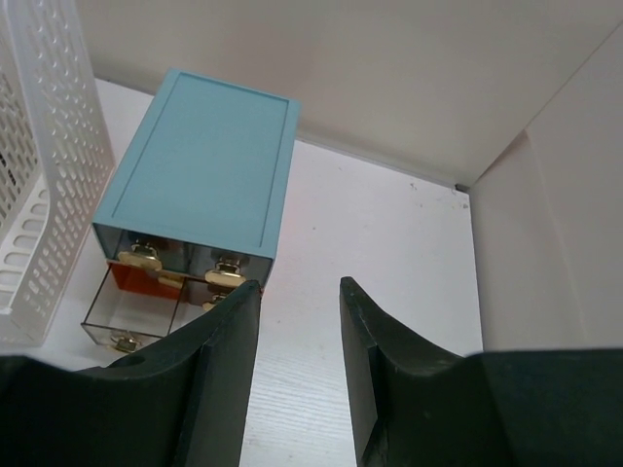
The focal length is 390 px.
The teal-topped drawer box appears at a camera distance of 14.2 inches.
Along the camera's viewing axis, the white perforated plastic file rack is 14.9 inches out.
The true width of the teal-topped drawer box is 6.3 inches.
